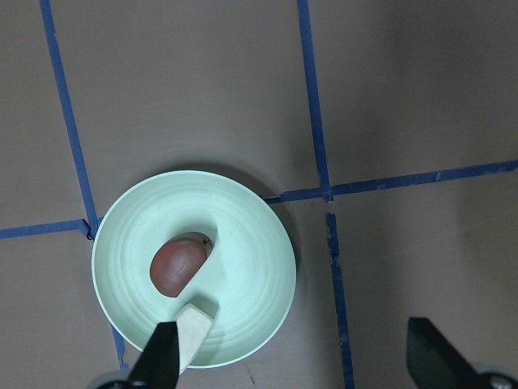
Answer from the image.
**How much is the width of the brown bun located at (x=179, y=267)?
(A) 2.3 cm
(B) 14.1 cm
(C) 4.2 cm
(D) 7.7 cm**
C

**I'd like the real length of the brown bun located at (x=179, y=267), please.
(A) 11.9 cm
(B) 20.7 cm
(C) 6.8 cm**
C

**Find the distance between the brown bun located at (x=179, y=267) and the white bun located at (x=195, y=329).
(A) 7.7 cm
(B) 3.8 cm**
A

